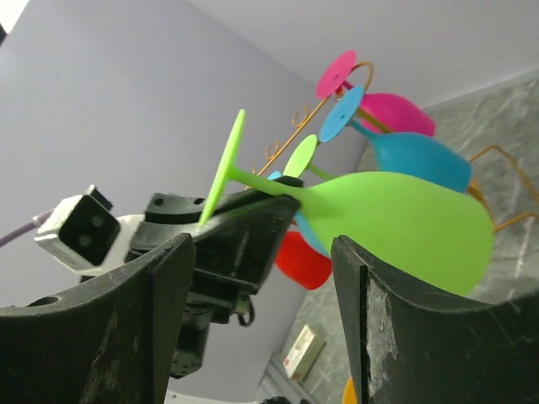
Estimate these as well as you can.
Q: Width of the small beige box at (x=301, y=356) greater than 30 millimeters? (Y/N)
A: Y.
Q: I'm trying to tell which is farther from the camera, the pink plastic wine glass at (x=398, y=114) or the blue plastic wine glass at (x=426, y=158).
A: pink plastic wine glass
